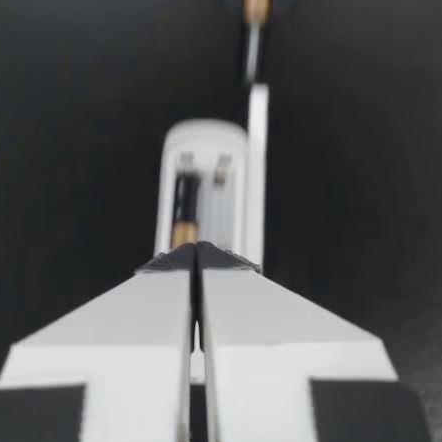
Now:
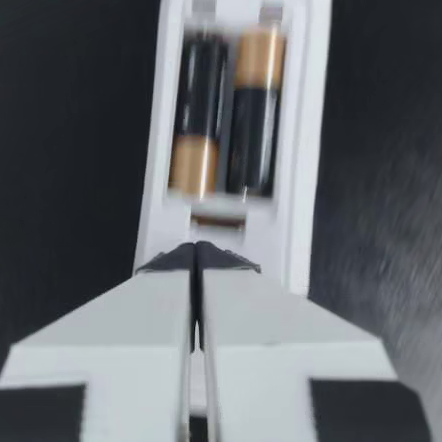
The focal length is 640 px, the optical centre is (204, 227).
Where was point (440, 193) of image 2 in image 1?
[338, 263]
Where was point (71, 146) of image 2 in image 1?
[108, 244]
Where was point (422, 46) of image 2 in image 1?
[319, 180]
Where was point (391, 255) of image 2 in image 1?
[310, 300]
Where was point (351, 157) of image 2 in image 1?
[281, 244]
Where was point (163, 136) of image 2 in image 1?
[165, 226]
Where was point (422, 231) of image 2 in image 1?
[328, 285]
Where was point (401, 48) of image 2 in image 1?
[307, 182]
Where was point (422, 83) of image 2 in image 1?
[321, 201]
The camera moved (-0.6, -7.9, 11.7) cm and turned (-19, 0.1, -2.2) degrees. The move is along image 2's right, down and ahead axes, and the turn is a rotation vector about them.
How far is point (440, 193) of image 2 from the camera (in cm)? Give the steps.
In image 1: (338, 263)
Lens distortion: small
With the camera's turn undone = (338, 263) rotated by (19, -0.1, 2.2) degrees = (344, 52)
Disparity in y = 52 - 193 = -141 px
Pixels from centre = 52 - 227 = -175 px
Depth = (focal length × move down - pixels from centre × move ahead) / disparity = (640 × (-7.9) - (-175) × 11.7) / (-141) = (-5056 - (-2047.5)) / (-141) = -3008.5 / (-141) = 21.3 cm
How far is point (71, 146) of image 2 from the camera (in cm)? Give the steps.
In image 1: (108, 244)
Lens distortion: small
With the camera's turn undone = (108, 244) rotated by (19, -0.1, 2.2) degrees = (106, 21)
Disparity in y = 21 - 146 = -125 px
Pixels from centre = 21 - 227 = -206 px
Depth = (focal length × move down - pixels from centre × move ahead) / disparity = (640 × (-7.9) - (-206) × 11.7) / (-125) = (-5056 - (-2410.2)) / (-125) = -2645.8 / (-125) = 21.2 cm
